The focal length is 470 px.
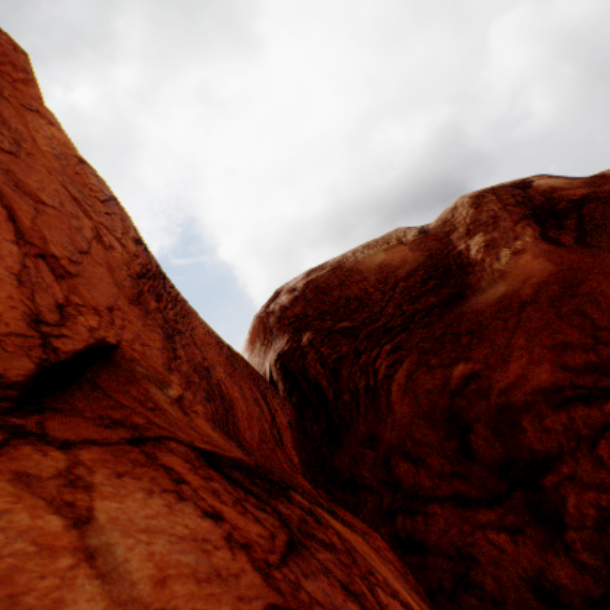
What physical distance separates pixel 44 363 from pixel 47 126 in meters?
6.30

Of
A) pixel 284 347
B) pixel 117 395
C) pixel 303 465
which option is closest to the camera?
pixel 117 395

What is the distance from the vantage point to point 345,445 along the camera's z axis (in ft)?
39.1

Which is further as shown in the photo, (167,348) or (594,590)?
(594,590)

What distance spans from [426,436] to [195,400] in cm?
656

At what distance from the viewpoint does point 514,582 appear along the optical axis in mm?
9962

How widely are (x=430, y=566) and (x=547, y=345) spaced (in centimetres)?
534

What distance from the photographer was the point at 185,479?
11.6 feet

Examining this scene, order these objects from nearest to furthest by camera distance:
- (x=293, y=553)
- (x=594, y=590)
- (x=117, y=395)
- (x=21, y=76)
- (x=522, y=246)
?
1. (x=293, y=553)
2. (x=117, y=395)
3. (x=21, y=76)
4. (x=594, y=590)
5. (x=522, y=246)

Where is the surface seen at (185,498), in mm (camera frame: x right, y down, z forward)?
(-852, 1350, 3273)

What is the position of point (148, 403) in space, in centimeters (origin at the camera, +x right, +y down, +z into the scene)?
(-170, 106, 496)

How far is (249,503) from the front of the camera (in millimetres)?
3824

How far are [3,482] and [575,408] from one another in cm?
1009

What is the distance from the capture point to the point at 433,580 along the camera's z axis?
417 inches

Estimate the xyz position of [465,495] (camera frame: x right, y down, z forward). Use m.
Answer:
(3.29, 3.93, 10.23)

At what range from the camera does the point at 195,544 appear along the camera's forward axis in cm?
283

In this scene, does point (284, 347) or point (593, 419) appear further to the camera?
point (284, 347)

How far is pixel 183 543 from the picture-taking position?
278 centimetres

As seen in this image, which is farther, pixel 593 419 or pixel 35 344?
pixel 593 419

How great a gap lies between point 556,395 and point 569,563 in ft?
9.96

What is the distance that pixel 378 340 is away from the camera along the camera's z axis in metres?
12.7

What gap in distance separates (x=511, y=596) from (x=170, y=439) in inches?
361

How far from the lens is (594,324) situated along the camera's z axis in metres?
10.1
